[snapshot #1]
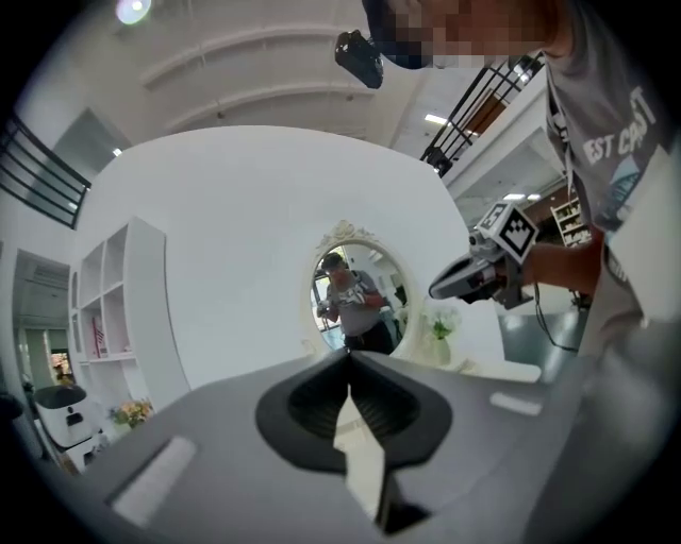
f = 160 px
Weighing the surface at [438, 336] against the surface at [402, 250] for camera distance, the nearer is the surface at [438, 336].
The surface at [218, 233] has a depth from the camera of 26.9 in.
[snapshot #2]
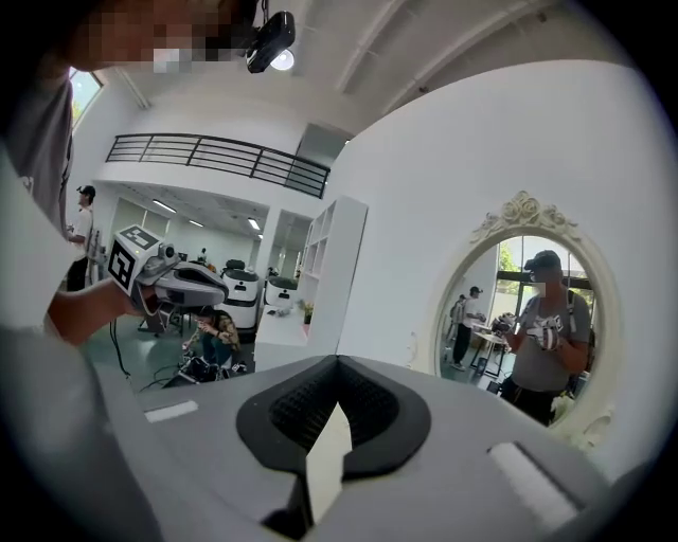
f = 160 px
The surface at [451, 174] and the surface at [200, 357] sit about 105.3 in from each other.
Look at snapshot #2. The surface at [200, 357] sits 55.6 in from the camera.
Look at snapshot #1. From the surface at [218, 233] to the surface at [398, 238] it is 36.8 in.
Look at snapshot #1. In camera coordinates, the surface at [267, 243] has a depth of 27.5 in.
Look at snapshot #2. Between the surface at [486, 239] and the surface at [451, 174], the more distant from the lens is the surface at [451, 174].
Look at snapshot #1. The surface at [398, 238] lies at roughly 32.0 in from the camera.
